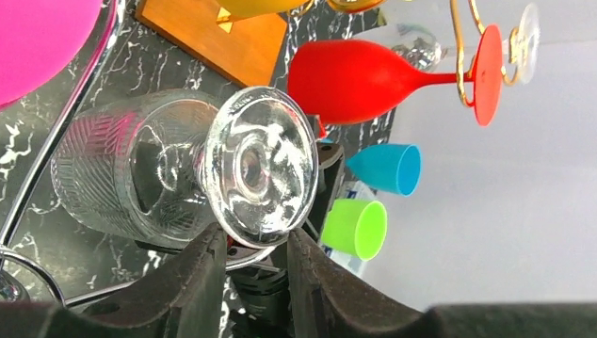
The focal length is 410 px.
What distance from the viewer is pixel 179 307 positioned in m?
0.073

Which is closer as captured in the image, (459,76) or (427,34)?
(459,76)

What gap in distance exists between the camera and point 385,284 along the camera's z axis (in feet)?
2.924

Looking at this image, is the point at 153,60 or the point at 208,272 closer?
the point at 208,272

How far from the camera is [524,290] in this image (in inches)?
29.03

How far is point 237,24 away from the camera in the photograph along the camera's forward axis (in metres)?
0.547

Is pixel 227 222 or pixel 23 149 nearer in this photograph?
pixel 227 222

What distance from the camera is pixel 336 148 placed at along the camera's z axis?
0.276m

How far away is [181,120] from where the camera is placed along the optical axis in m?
0.164

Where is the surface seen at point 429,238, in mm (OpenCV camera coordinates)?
(269, 145, 861)

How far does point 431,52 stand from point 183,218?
1.178 ft

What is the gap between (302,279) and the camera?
101 mm

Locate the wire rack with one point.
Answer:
(48, 154)

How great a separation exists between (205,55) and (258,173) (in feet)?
1.328

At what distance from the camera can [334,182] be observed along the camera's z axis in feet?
0.880

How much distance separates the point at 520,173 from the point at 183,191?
78.5 cm

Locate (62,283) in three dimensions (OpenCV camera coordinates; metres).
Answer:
(-0.258, 0.126, 0.417)

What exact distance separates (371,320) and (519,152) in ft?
2.755
